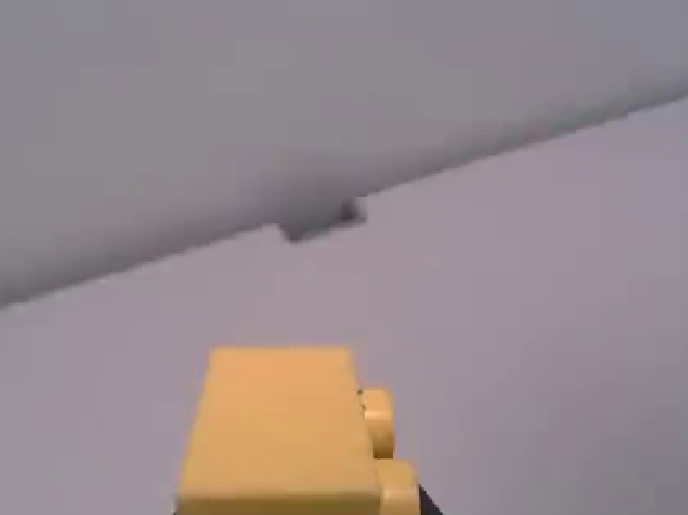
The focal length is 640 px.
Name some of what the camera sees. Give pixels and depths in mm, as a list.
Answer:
- yellow brick (281,510): 59 mm

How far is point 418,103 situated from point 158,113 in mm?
209

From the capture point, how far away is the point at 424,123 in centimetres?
53.9

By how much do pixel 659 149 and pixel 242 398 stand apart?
0.58m

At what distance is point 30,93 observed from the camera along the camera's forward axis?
15.12 inches

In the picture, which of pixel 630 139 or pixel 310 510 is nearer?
pixel 310 510

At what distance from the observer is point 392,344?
0.41 m

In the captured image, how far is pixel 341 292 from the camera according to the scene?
0.44 meters

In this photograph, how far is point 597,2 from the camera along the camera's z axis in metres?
0.55

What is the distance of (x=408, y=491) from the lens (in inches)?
2.73

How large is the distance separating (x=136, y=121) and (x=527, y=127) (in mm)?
351

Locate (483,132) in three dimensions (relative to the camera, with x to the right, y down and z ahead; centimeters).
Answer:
(12.2, -11.0, 57.4)

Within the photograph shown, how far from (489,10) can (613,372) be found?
28.8 cm

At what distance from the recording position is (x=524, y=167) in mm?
551

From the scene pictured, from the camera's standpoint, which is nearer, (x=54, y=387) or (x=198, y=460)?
(x=198, y=460)

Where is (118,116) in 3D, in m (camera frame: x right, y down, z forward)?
(-0.151, -0.094, 0.419)

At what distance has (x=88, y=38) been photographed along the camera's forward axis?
0.38m

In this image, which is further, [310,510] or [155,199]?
[155,199]
